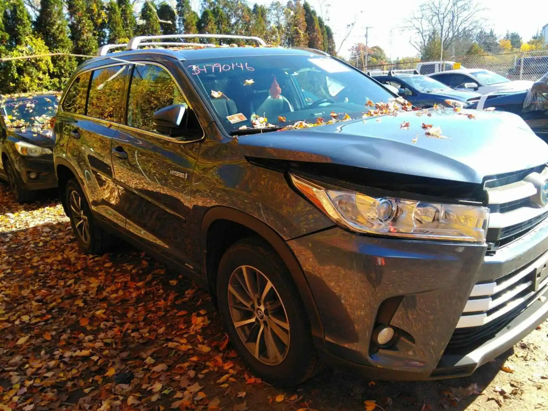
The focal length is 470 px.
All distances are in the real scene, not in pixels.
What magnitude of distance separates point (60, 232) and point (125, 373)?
3.72 m

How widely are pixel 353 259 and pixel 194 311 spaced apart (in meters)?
2.12

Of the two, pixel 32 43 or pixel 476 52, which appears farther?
pixel 476 52

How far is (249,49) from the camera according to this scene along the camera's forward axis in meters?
3.73

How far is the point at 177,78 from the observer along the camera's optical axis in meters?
3.22

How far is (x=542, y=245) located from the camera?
2334 mm

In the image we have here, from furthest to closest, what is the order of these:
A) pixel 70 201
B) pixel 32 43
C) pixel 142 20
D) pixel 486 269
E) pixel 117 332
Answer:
pixel 142 20
pixel 32 43
pixel 70 201
pixel 117 332
pixel 486 269

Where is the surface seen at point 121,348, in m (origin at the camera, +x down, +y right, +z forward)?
(1.02, -1.09, 3.42)

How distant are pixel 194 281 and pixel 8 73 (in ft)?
44.3

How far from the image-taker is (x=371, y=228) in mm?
2017

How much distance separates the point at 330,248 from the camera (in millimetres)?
2096

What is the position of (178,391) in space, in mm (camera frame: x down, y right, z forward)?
(1123, -575, 2865)

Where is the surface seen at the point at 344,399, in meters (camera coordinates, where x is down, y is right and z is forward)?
(1.09, 0.40, 2.64)

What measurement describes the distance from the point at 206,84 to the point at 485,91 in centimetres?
1169

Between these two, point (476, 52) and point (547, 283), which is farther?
point (476, 52)

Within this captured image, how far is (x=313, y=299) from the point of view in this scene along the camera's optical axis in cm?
223

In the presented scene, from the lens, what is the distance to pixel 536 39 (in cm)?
5453

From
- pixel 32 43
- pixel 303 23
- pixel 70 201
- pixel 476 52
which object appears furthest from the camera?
pixel 476 52

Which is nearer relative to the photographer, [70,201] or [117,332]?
[117,332]

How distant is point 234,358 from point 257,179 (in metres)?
1.33

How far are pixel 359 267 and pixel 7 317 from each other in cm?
340

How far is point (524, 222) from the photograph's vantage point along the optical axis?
2.27 m

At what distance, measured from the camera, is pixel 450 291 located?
6.47 feet
